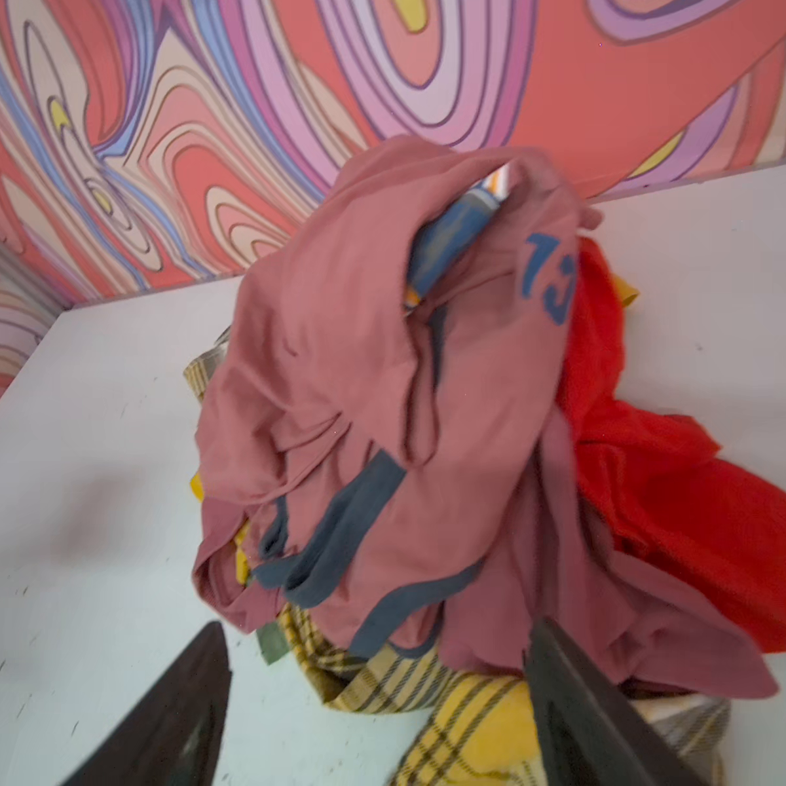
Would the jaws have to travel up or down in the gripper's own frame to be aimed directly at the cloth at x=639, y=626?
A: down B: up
A
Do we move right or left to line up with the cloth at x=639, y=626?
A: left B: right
B
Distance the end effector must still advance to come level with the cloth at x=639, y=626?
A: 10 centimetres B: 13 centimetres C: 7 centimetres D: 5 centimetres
C
